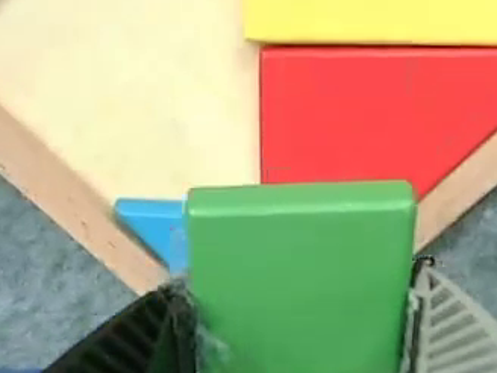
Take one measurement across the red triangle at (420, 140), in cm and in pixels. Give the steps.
Physical size: about 3.4 cm
Opposite edges: (420, 48), (420, 200)
Size in pixels = 200 - 48 = 152 px
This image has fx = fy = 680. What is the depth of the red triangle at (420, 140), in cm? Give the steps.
Depth = focal length * physical size / size in pixels = 680 * 3.4 / 152 = 15.2 cm
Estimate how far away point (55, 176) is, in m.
0.161
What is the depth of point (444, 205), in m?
0.157
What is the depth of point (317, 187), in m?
0.115
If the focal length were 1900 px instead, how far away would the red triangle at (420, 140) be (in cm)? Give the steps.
Depth = focal length * physical size / size in pixels = 1900 * 3.4 / 152 = 42.5 cm
